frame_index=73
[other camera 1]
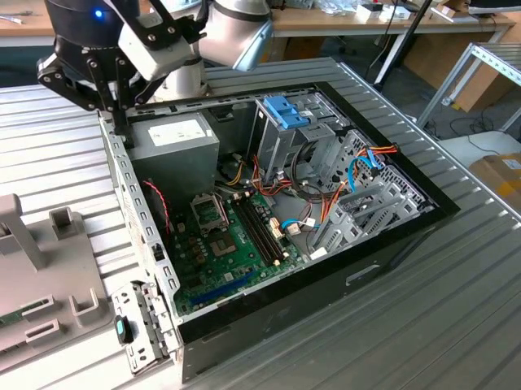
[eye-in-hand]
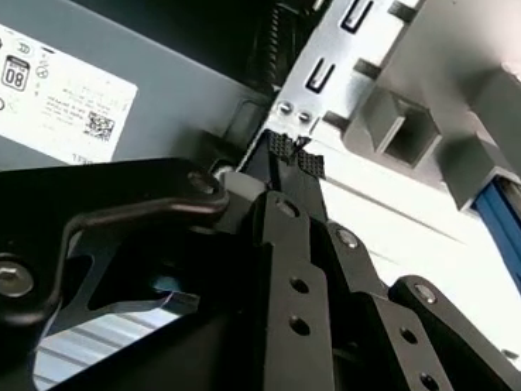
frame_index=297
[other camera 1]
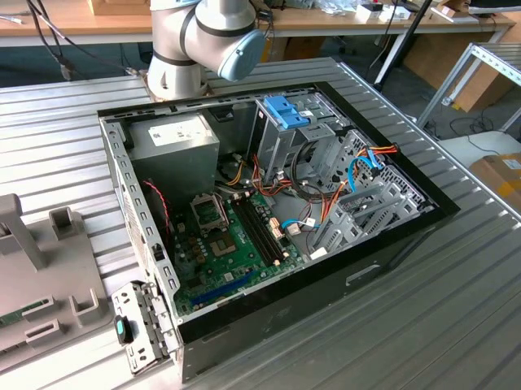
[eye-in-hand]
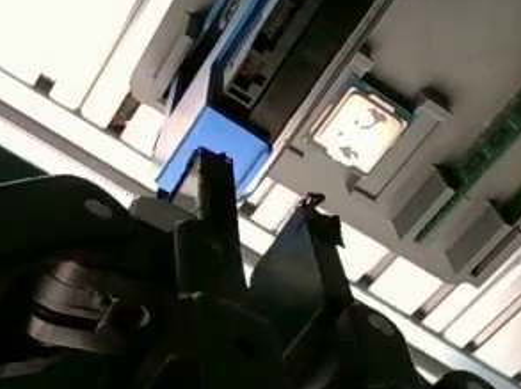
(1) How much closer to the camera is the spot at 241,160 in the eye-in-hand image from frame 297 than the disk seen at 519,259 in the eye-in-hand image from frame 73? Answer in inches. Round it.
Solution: 4 inches.
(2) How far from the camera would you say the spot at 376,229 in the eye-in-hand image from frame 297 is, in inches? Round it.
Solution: Roughly 15 inches.
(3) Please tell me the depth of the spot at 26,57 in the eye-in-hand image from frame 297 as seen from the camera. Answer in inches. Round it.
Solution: Roughly 13 inches.
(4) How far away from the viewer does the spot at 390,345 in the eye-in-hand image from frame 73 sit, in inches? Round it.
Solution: Roughly 4 inches.
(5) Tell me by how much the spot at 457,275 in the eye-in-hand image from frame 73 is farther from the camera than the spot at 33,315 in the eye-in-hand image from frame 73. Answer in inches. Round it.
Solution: Roughly 15 inches.
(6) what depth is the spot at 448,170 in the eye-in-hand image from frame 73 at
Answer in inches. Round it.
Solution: Roughly 15 inches.
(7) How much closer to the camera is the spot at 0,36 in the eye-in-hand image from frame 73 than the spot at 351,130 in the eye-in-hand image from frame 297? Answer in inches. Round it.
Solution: 6 inches.
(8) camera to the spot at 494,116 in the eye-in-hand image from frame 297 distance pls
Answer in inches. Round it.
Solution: Roughly 14 inches.
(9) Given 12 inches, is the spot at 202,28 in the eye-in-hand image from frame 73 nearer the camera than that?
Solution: Yes.
